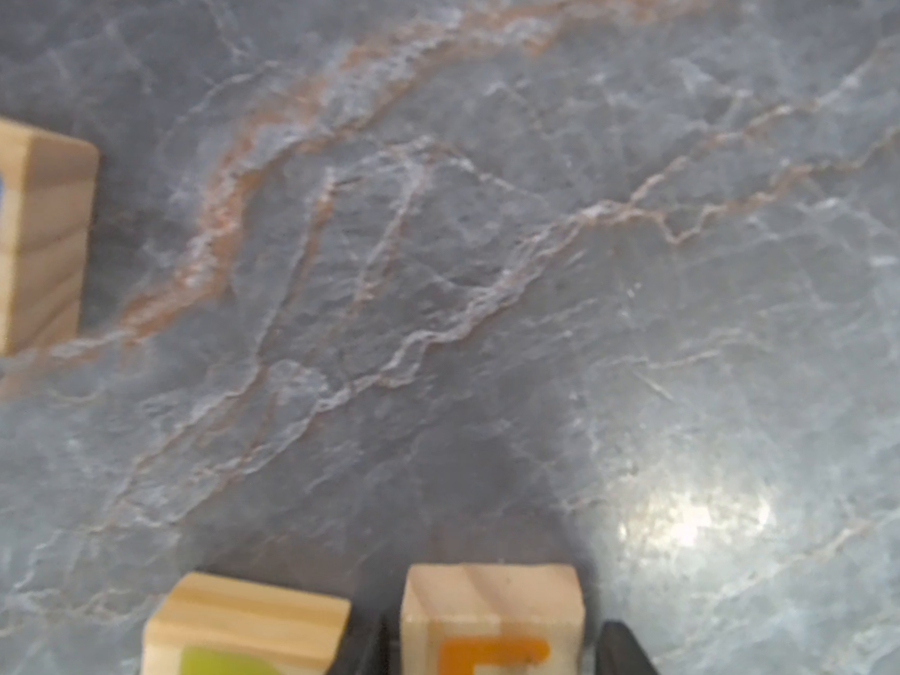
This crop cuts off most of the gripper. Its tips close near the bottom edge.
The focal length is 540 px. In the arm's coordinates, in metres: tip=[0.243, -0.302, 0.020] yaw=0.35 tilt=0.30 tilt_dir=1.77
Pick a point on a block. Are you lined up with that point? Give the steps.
Block: at (488, 621)
Where the gripper would land: (474, 657)
Offset right in the picture ≈ 0.002 m
Offset up in the picture ≈ 0.012 m
Picture right, in the arm's axes = (cos(yaw), sin(yaw)) = (cos(0.35), sin(0.35)) = (0.939, 0.343)
Picture up, in the arm's axes = (-sin(yaw), cos(yaw)) = (-0.343, 0.939)
Move = offset right × picture right + offset up × picture up = 0.002 × (0.939, 0.343) + 0.012 × (-0.343, 0.939) = (-0.002, 0.012) m
Target = tip + move = (0.243, -0.302) + (-0.002, 0.012) = (0.241, -0.290) m
Distance to move = √((-0.002)² + 0.012²) = 0.012 m
Lined up (within 0.02 m)? 0.012 < 0.02, so yes
